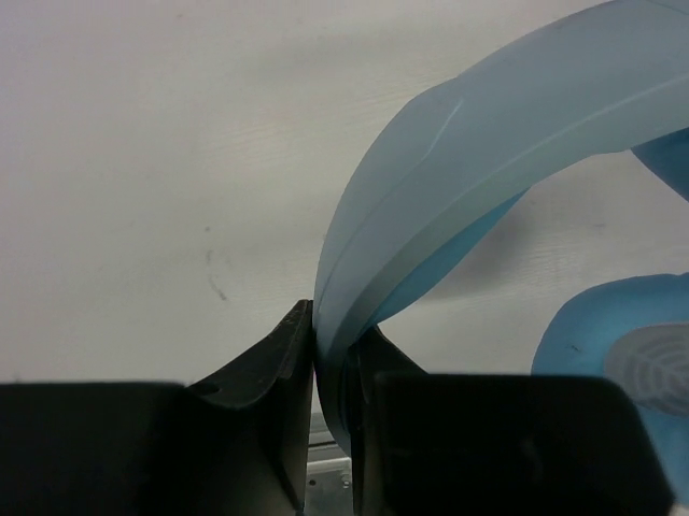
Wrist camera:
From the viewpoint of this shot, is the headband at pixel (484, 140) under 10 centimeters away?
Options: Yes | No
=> Yes
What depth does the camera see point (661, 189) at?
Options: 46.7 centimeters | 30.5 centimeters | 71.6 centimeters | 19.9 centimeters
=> 30.5 centimeters
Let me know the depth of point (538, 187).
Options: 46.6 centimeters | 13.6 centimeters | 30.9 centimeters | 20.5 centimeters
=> 30.9 centimeters
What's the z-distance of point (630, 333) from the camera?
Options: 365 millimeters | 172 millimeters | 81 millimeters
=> 172 millimeters
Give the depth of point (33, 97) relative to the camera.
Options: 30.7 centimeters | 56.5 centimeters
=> 30.7 centimeters
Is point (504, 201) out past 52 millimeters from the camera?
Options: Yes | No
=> Yes
